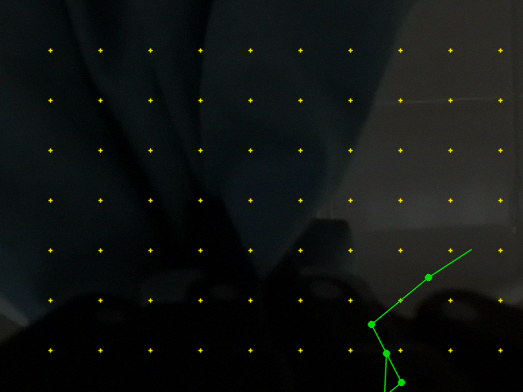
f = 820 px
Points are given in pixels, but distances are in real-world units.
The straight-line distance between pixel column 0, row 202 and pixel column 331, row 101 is 6.3cm.
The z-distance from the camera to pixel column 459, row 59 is 51.1cm.
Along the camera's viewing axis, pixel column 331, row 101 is 15.0cm out.
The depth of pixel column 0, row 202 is 14.8cm.
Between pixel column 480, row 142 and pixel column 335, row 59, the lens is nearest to pixel column 335, row 59.
